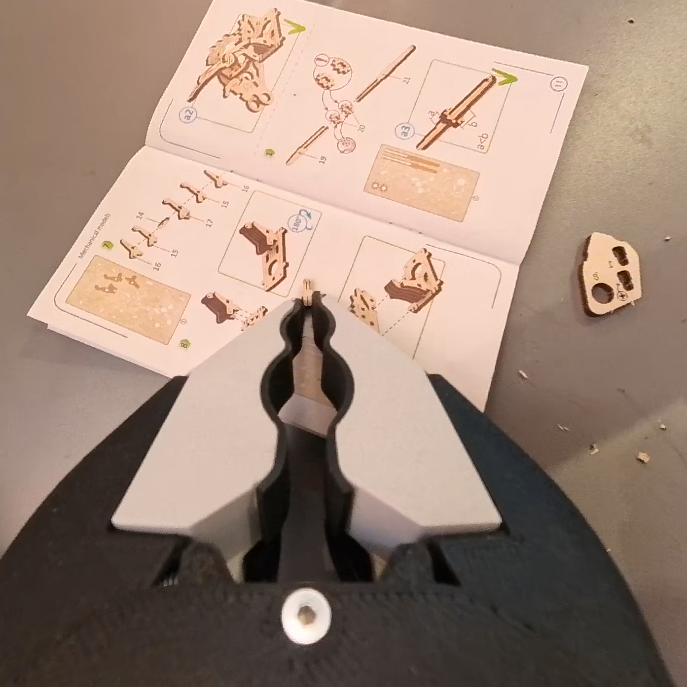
From the camera's point of view, is the spot at pixel (342, 99) more than 41 cm away? True or false?
Answer: False
distance from camera to the spot at pixel (565, 122)? Tell me briefly.
Answer: The depth is 17.3 cm.
how far away is the spot at pixel (640, 376) from the spot at pixel (96, 485)
Tell me briefly.
Answer: Estimated: 17.3 cm.
Report the depth value at the spot at pixel (501, 178). Tell me briefly.
Answer: About 16.5 cm from the camera.
Along the viewing direction, how far away is the spot at pixel (115, 77)? Tell me briefly.
Answer: Roughly 17.3 cm from the viewpoint.
how far away is the spot at pixel (342, 99) from the spot at pixel (90, 413)
Tell me briefly.
Answer: It's about 16.5 cm.
Distance of the spot at pixel (96, 485) from the lens? Tell me briefly.
Answer: Around 6.6 cm.
Please tell me the depth of the spot at pixel (640, 376) as seen from the camera. Tell me briefly.
Answer: Approximately 15.3 cm.
